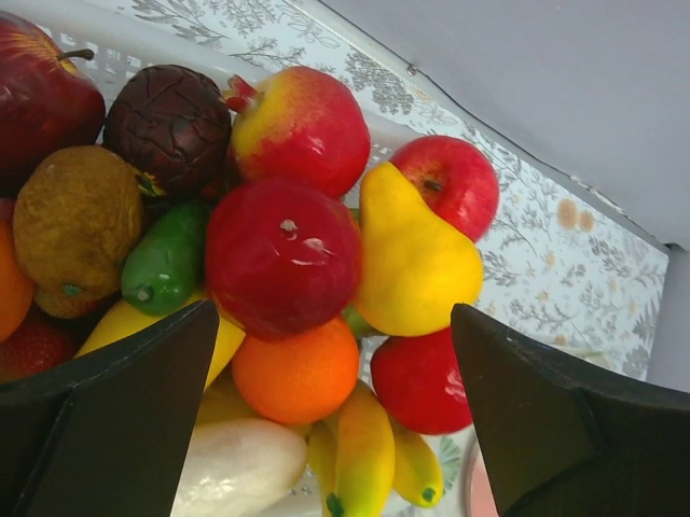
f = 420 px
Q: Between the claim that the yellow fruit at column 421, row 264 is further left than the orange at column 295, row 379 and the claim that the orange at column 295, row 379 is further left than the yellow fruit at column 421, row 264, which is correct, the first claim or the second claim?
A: the second claim
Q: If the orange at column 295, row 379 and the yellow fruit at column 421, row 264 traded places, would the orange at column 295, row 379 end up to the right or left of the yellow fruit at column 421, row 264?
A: right
